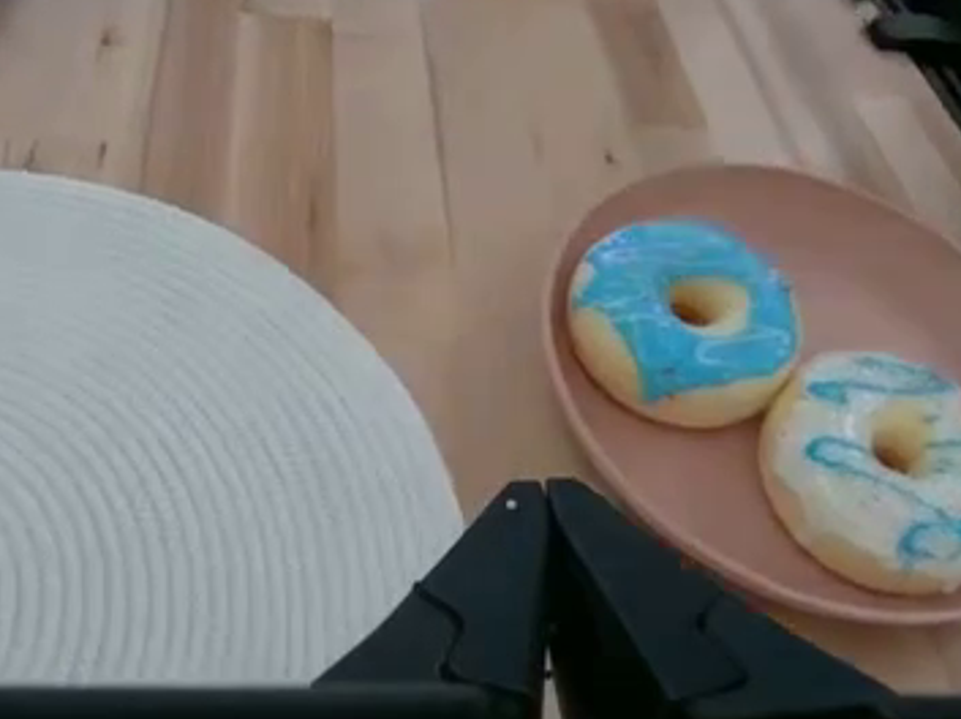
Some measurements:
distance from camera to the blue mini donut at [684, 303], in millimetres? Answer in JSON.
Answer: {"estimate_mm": 309}
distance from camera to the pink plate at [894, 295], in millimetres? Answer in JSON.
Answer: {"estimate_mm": 358}
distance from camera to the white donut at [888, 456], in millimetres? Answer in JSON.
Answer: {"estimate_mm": 286}
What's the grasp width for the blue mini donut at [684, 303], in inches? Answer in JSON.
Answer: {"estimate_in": 3.1}
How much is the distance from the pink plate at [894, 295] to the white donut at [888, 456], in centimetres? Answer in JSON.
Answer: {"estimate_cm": 10.0}
